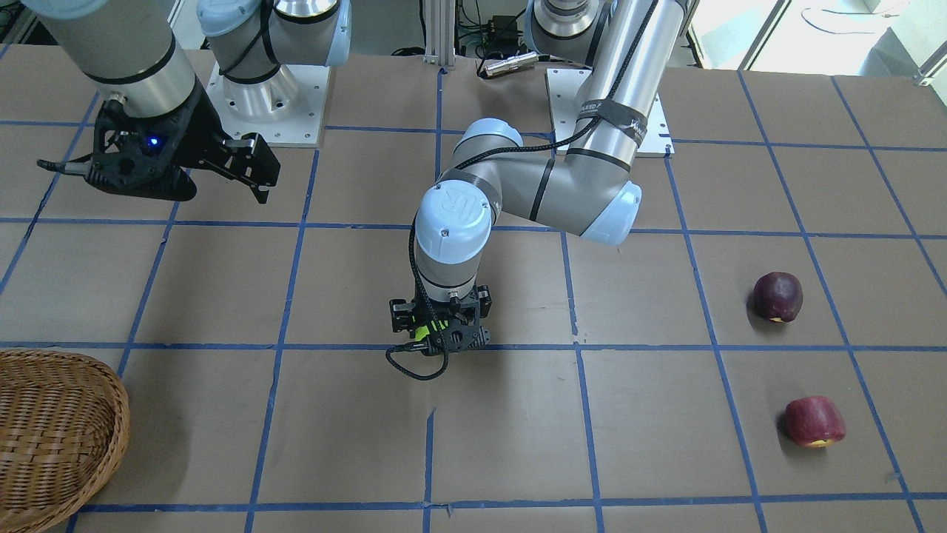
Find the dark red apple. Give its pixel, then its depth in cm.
(780, 298), 85.9 cm
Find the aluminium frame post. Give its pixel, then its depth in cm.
(439, 41), 114.5 cm
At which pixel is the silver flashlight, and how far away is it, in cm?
(517, 61), 119.2 cm
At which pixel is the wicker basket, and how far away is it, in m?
(64, 417), 0.751 m
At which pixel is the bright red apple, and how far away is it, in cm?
(811, 422), 75.5 cm
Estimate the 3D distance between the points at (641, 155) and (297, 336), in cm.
76.8
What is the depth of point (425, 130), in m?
1.090
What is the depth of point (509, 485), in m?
0.750
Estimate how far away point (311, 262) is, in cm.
92.2
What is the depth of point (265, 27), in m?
0.907
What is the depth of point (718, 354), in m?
0.868
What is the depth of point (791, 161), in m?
1.096
